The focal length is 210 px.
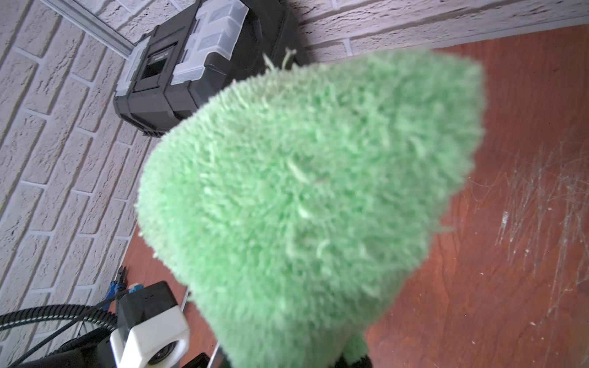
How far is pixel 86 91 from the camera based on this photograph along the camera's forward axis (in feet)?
1.850

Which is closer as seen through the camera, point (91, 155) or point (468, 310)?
point (468, 310)

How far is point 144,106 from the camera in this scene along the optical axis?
0.363m

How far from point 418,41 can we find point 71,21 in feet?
2.592

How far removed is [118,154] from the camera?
640 millimetres

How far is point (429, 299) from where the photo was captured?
217mm

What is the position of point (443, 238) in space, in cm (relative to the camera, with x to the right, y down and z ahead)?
(17.3, 5.8, 22.5)

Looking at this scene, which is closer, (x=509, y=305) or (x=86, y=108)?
(x=509, y=305)

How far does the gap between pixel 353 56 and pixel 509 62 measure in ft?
0.682

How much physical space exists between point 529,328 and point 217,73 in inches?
14.99

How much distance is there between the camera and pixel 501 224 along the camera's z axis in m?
0.204

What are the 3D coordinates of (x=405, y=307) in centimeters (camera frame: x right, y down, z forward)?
(13.3, 12.9, 22.6)

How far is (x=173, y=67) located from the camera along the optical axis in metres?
0.302

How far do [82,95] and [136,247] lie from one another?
1.346ft

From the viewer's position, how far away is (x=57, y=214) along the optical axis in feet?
1.831

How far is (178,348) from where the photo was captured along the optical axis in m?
0.146

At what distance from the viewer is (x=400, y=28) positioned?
1.008 ft

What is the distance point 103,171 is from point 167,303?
664 mm

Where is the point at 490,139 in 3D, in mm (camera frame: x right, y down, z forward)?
(225, -41, 226)

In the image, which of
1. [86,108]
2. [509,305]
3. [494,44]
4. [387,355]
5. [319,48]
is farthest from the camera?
[86,108]

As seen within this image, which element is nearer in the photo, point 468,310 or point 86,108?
point 468,310

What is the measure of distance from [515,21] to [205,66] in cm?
37.8

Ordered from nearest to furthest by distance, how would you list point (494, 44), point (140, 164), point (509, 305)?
1. point (509, 305)
2. point (494, 44)
3. point (140, 164)
